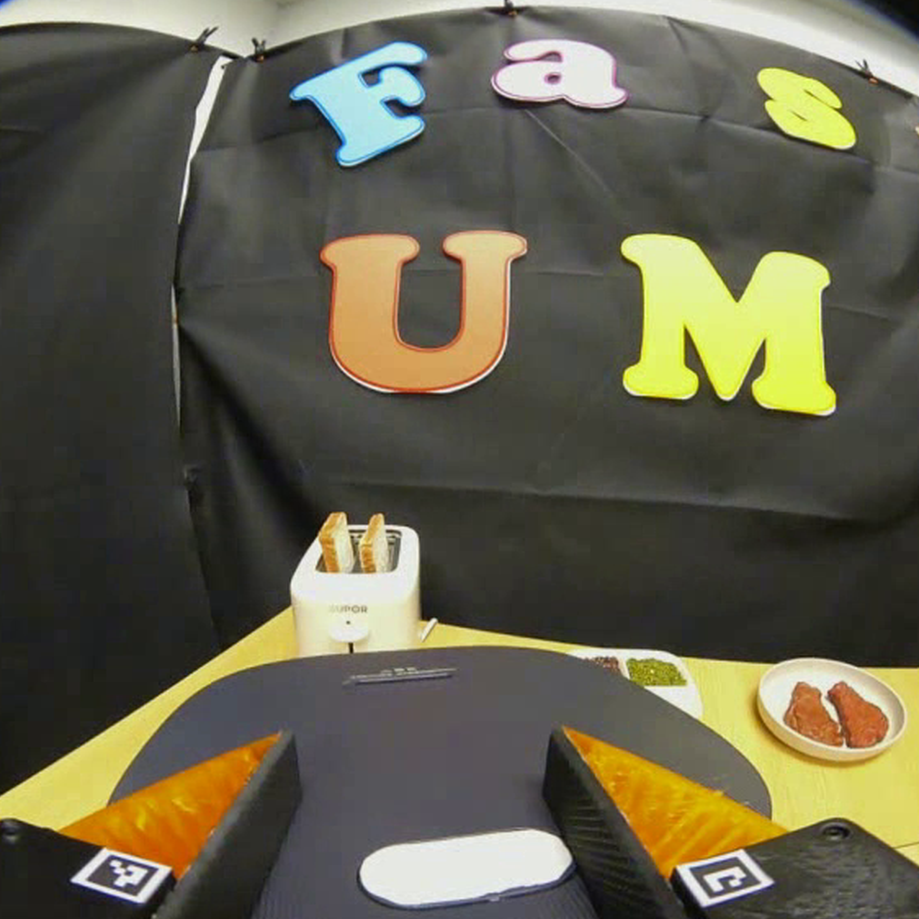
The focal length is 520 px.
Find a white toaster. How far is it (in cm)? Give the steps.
Position in the image: (355, 609)
Edge pixels: (291, 595), (417, 586)
Size in the image = sqrt((417 - 291)^2 + (595 - 586)^2) = 126 px
True size ≈ 12.8 cm
Distance = focal length * true size / size in the image = 520 * 12.8 / 126 = 52.8 cm
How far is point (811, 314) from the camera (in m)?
0.601
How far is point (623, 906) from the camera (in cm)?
7.3
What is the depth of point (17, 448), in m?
0.621
